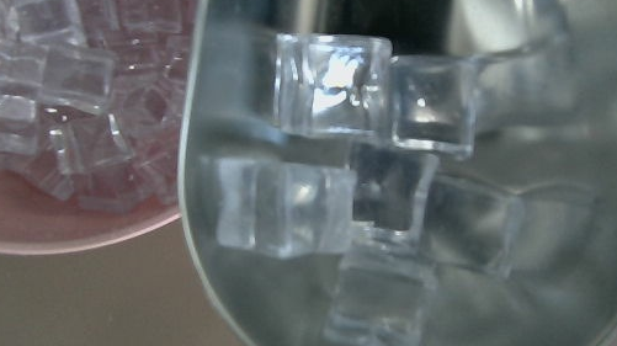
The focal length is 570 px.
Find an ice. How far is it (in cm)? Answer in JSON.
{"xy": [283, 211], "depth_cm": 13.2}
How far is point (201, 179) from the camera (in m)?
0.123
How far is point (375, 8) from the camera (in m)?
0.142
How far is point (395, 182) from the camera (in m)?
0.137
